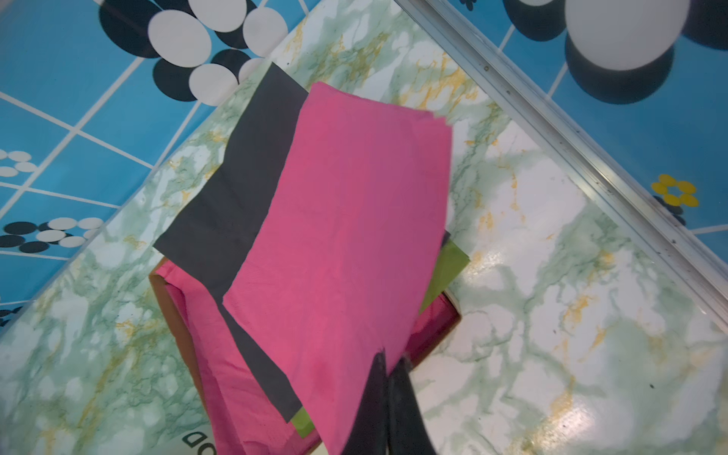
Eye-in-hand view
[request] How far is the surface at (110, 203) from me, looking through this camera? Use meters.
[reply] I'd say 0.367 meters.
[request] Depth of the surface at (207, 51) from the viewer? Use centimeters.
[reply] Maybe 29.9 centimeters.
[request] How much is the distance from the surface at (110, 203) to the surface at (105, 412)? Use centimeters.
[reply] ~25.4 centimeters
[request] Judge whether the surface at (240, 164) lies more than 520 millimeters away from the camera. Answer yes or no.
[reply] no
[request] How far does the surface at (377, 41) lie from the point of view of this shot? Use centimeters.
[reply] The camera is 27.6 centimeters from the surface at (377, 41).
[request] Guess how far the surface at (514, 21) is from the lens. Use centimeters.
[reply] The camera is 24.7 centimeters from the surface at (514, 21).
